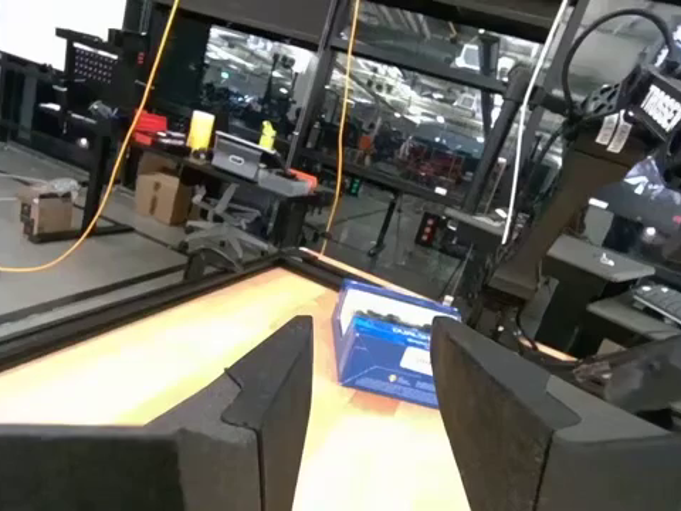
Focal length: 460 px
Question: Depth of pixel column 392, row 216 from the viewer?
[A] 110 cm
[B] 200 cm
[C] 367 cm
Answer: [C] 367 cm

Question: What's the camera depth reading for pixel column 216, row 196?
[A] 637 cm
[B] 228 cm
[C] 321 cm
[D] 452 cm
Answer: [C] 321 cm

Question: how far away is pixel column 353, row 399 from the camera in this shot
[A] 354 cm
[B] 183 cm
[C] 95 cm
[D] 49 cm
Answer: [D] 49 cm

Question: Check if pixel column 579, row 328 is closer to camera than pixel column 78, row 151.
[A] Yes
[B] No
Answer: [A] Yes

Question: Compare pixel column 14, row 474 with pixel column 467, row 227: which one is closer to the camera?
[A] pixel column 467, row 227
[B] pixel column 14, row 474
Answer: [B] pixel column 14, row 474

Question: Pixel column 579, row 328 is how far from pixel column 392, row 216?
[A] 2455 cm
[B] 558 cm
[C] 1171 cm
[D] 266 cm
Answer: [D] 266 cm

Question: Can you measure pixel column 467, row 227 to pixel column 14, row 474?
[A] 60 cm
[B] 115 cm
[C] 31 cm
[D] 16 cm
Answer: [B] 115 cm

